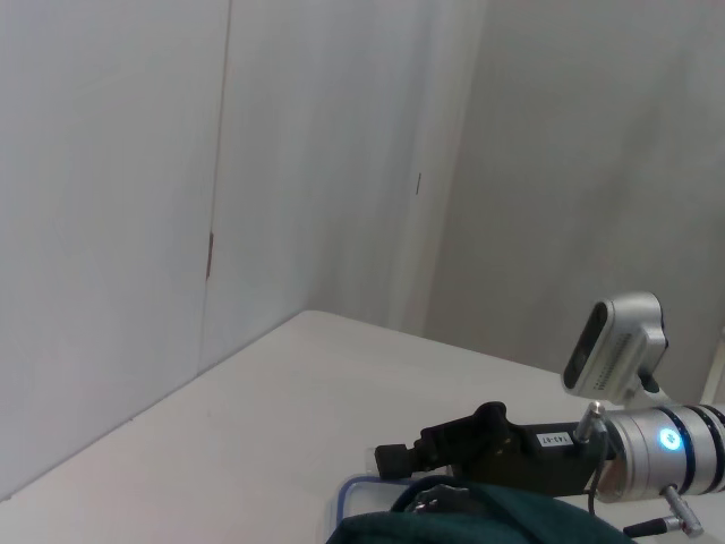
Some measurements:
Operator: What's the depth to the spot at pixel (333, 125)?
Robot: 83.4 cm
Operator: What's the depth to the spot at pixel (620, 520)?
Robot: 59.0 cm
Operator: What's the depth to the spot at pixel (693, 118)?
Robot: 141.0 cm
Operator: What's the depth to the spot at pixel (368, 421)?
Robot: 67.9 cm
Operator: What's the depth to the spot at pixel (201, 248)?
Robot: 62.1 cm
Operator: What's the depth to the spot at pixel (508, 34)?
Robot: 147.4 cm
